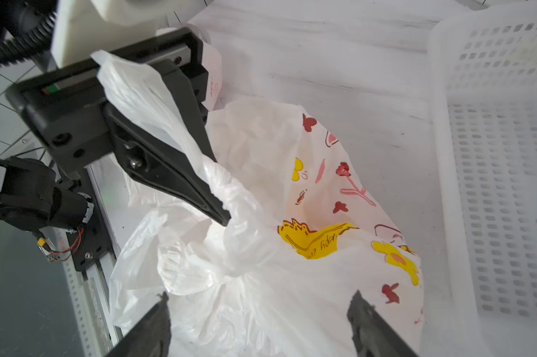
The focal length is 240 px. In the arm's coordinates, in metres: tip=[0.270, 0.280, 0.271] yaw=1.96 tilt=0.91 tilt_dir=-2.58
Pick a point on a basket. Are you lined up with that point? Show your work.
Basket: pixel (522, 148)
Going straight down, the gripper lands at: (300, 300)
Error right in the picture ≈ 0.306 m
Error up in the picture ≈ 0.177 m
Picture right, in the arm's axes = (cos(yaw), sin(yaw)) = (cos(1.96), sin(1.96)) = (-0.379, 0.925)
Picture up, in the arm's axes = (-sin(yaw), cos(yaw)) = (-0.925, -0.379)
Move = error right × picture right + error up × picture up = 0.306 × (-0.379, 0.925) + 0.177 × (-0.925, -0.379) = (-0.280, 0.216) m
Goal = tip + move = (0.270, 0.280) + (-0.280, 0.216) = (-0.010, 0.496) m
Length of the move = √((-0.280)² + 0.216²) = 0.354 m
Lined up (within 0.02 m)? 0.354 ≥ 0.02, so no
